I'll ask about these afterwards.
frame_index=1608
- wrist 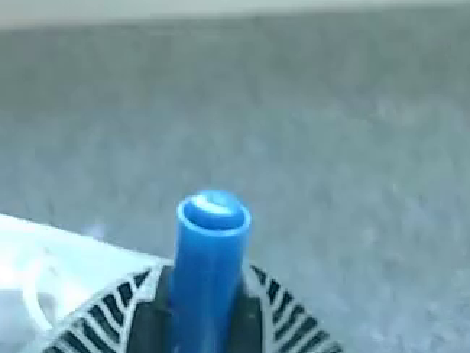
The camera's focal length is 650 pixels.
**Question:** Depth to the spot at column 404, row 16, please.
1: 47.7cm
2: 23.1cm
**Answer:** 1

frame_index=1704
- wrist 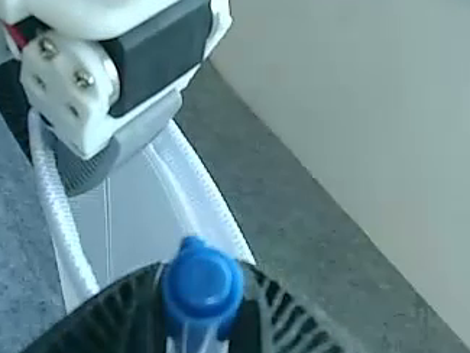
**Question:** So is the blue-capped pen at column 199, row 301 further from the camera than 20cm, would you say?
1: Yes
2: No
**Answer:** 2

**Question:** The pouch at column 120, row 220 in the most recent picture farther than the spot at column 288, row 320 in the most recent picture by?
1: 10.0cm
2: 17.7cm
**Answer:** 1

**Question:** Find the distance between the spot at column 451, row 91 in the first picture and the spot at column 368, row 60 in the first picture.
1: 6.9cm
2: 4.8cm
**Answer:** 1

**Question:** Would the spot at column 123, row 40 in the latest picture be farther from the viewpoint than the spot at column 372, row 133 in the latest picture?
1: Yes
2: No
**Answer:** 2

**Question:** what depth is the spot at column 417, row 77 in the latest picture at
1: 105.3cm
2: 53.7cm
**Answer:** 2

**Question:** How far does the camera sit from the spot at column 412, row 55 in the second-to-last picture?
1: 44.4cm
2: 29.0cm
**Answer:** 1

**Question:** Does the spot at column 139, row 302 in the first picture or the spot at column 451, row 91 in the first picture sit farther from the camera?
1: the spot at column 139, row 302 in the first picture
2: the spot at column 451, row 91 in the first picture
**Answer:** 2

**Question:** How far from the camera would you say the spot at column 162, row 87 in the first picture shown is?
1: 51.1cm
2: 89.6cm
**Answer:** 1

